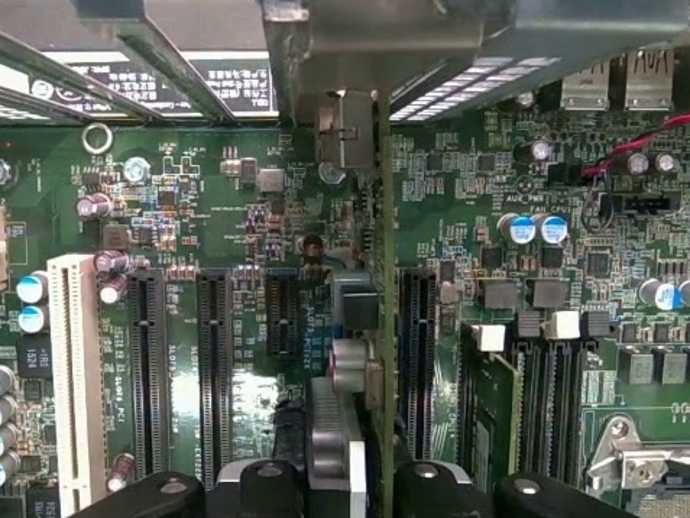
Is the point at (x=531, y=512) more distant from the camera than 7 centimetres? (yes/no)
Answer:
yes
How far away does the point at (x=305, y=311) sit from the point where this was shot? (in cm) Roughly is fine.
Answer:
18 centimetres
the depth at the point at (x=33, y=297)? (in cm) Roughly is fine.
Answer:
16 centimetres
